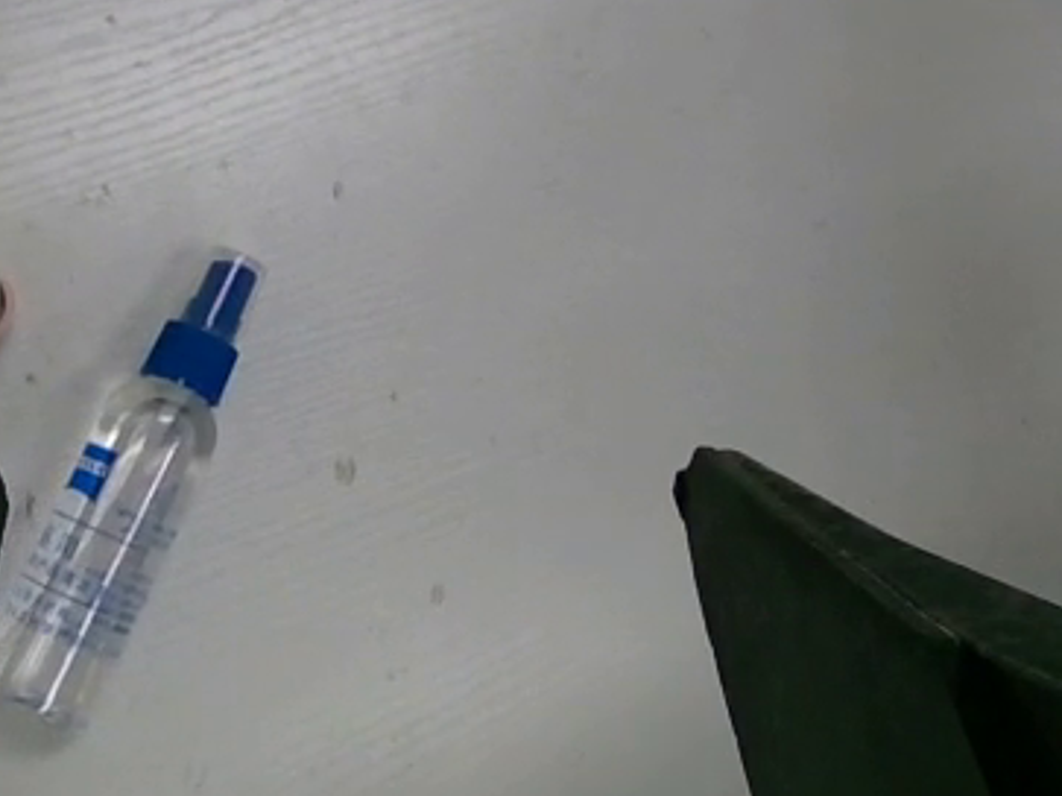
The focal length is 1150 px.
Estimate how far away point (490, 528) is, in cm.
34.7
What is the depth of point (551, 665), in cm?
34.8
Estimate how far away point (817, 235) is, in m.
0.40
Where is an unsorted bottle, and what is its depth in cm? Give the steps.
Location: (74, 601)
Edges: (24, 706), (242, 256)
Size in the image = sqrt((242 - 24)^2 + (706 - 256)^2) = 500 px
True size: about 12.8 cm
Distance = focal length * true size / size in the image = 1150 * 12.8 / 500 = 29.4 cm
